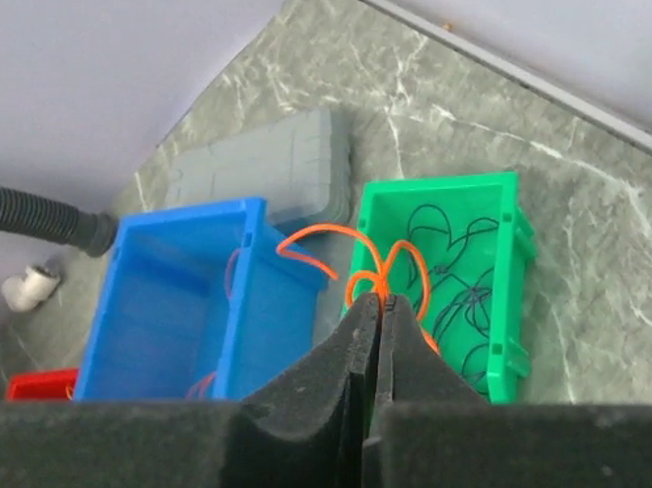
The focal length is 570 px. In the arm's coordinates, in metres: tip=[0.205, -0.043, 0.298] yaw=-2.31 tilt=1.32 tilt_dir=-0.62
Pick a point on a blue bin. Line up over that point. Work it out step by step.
Blue bin: at (183, 324)
Where the gripper would land: (570, 421)
Offset right in the image ≈ -0.342 m
Offset up in the image ≈ 0.099 m
Image right, in the arm's axes = (cos(yaw), sin(yaw)) = (cos(-2.31), sin(-2.31)) = (-0.674, -0.739)
Image up, in the arm's axes = (-sin(yaw), cos(yaw)) = (0.739, -0.674)
Move = offset right × image right + offset up × image up = -0.342 × (-0.674, -0.739) + 0.099 × (0.739, -0.674) = (0.304, 0.186) m
Target = tip + move = (0.205, -0.043) + (0.304, 0.186) = (0.509, 0.143) m
Distance to move = √(0.304² + 0.186²) = 0.356 m
Lined up to begin with (within 0.02 m)? 0.356 ≥ 0.02, so no
